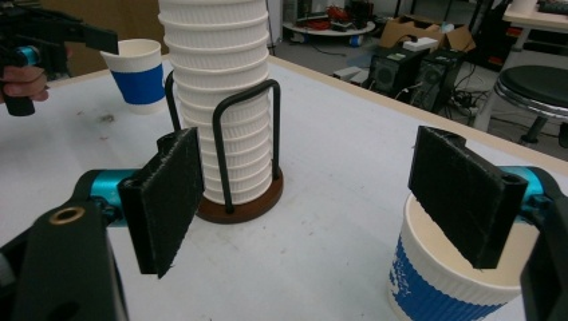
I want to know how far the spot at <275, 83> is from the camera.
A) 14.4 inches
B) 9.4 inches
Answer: B
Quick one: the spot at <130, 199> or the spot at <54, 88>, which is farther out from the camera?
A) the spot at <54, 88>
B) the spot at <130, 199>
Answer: A
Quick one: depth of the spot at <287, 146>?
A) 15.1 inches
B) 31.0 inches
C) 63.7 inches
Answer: A
